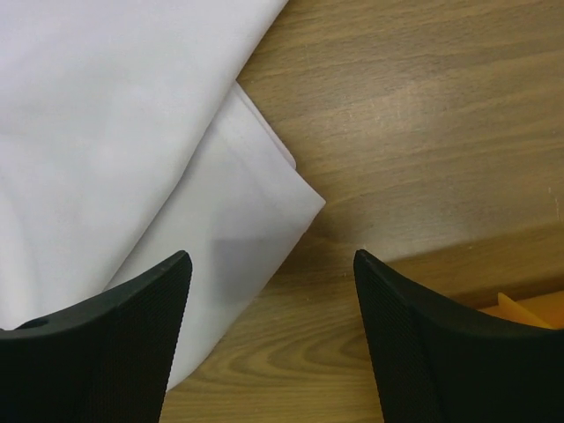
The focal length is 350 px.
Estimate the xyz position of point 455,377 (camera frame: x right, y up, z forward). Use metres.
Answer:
(0.031, -0.030, 0.063)

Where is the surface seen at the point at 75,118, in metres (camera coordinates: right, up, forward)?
(-0.103, 0.047, 0.168)

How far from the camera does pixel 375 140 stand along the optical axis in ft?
0.55

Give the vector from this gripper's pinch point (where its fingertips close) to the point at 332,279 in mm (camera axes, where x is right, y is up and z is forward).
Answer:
(31, -15, 30)

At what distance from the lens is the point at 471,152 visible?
166 mm

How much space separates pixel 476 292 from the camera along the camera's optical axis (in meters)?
0.18

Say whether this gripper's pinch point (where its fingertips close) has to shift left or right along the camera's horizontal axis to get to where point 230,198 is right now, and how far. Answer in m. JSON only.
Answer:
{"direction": "left", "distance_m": 0.021}

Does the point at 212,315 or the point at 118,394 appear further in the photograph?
the point at 212,315

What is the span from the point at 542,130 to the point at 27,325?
21.1 centimetres

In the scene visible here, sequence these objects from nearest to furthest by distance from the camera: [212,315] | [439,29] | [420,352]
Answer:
[420,352] → [439,29] → [212,315]

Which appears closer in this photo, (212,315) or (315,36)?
(315,36)

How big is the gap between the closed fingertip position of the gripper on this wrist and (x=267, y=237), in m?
0.03

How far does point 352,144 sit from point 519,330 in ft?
0.38

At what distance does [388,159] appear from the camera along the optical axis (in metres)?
0.17

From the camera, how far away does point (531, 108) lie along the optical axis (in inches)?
6.36

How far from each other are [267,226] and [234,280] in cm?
3.4

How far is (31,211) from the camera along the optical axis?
0.18 meters

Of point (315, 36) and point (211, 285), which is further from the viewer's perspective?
point (211, 285)

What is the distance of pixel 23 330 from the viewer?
0.07 m

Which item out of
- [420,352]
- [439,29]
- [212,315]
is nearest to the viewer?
[420,352]

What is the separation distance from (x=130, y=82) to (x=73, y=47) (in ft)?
0.10

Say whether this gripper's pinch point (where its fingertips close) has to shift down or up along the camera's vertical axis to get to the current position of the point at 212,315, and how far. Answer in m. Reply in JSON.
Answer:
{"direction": "down", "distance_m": 0.035}

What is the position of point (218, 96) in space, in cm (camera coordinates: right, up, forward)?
(-3.1, 5.6, 16.5)

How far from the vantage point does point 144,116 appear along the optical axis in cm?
16.7

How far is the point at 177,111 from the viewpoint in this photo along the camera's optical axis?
166 mm

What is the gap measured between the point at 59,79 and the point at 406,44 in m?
0.17

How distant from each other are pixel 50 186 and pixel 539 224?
0.810 ft
